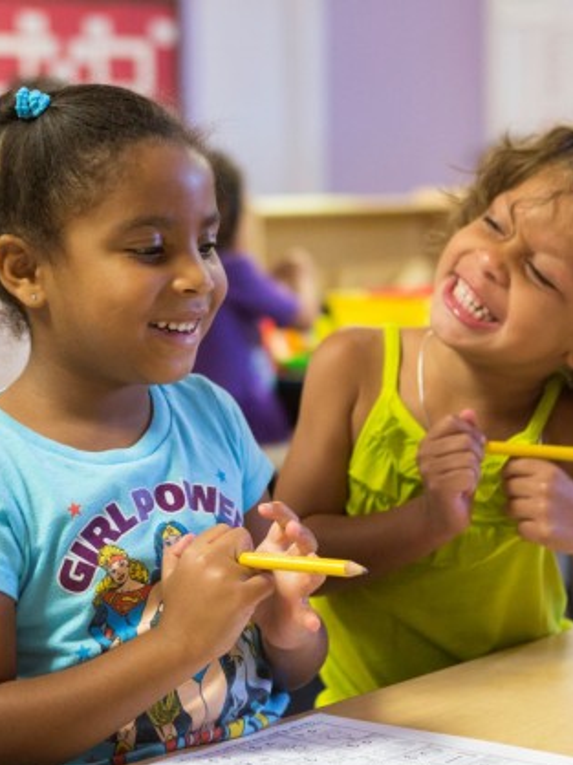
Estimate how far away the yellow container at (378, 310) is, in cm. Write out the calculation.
Edges: (327, 309), (429, 306)
Real span ≈ 25.3 cm
Span in the image = √((429 − 327)² + (309 − 306)²) = 102 px
Focal length ≈ 1640 px
Distance = focal length × real span ÷ span in the image = 1640 × 25.3 ÷ 102 = 406.8 cm
